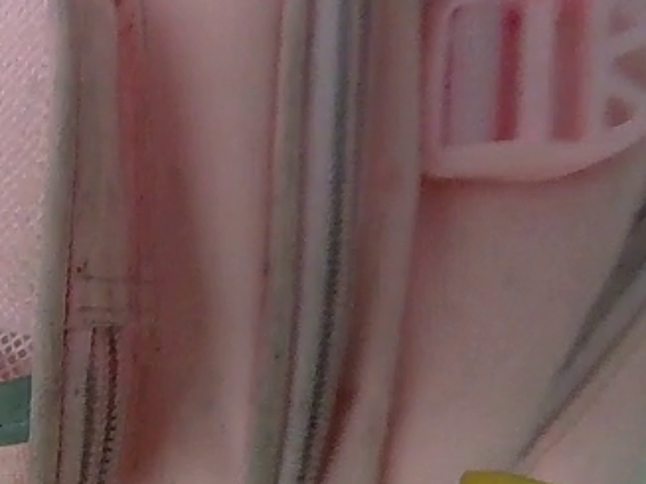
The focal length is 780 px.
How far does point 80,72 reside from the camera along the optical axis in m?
0.121

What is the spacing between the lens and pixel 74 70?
0.395ft

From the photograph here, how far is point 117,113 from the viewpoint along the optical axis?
0.424 ft

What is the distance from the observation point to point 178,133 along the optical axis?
5.41 inches

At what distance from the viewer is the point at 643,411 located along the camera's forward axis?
169mm

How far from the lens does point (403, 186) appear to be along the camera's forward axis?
0.137 meters

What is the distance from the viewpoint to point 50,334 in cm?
11.3
